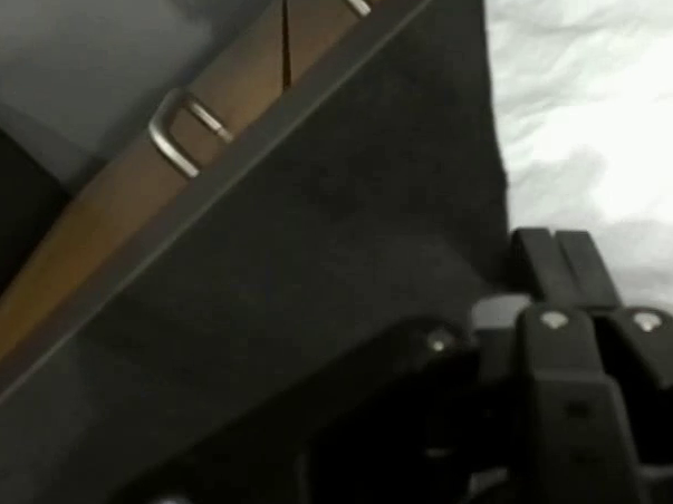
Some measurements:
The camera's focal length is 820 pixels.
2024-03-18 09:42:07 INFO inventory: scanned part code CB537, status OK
Query: Tell me the distance between the camera and point 442,161. Give it in metres. Format: JSON
Result: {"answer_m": 0.167}
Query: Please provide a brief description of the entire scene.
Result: A black mechanical gripper is positioned over a dark, flat surface with a straight edge running diagonally across the view. Beyond that edge is a brown front fitted with silver metal handles, next to a grey area. A bright white, wrinkled material lies on the right side.
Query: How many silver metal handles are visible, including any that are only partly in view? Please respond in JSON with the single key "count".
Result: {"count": 2}
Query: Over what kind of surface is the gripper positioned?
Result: A dark, flat surface
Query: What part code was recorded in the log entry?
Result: CB537
Query: Between the dark table at 364,226 and point 337,36, which is further from where the shot was taken? Format: JSON
Result: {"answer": "point 337,36"}
